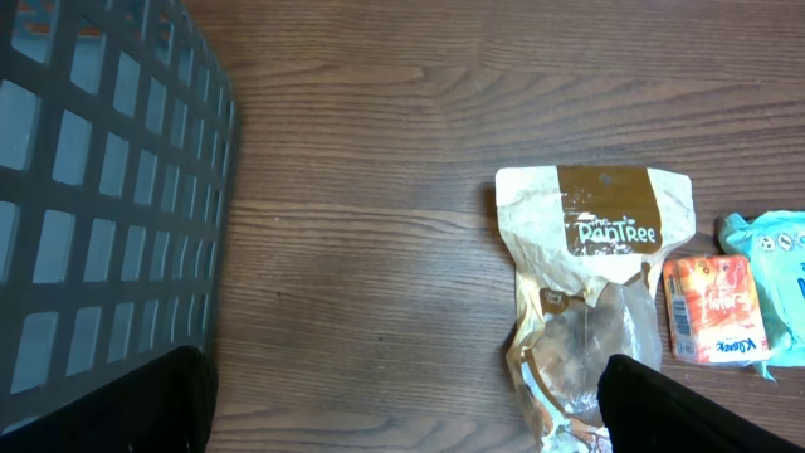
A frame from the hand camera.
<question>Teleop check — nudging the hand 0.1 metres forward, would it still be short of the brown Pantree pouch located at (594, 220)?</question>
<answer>Yes</answer>
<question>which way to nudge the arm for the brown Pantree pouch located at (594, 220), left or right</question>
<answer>Right</answer>
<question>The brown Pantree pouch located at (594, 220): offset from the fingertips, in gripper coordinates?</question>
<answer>Right: 0.128 metres, down: 0.044 metres and forward: 0.178 metres</answer>
